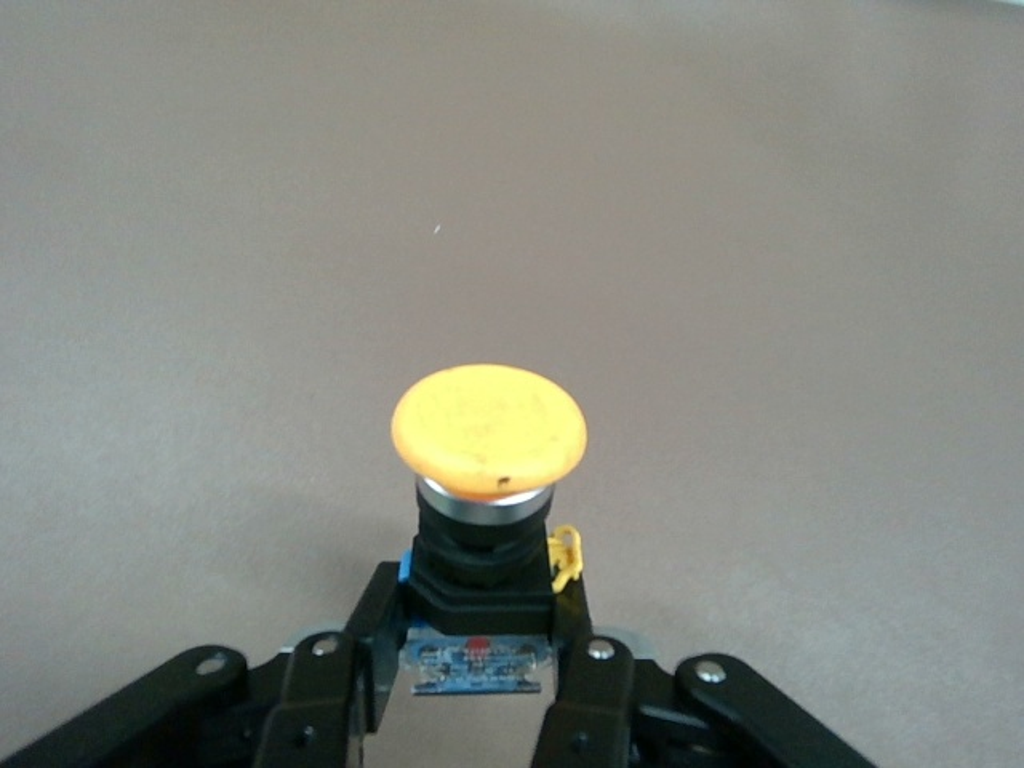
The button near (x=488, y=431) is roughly 1.5 inches across.
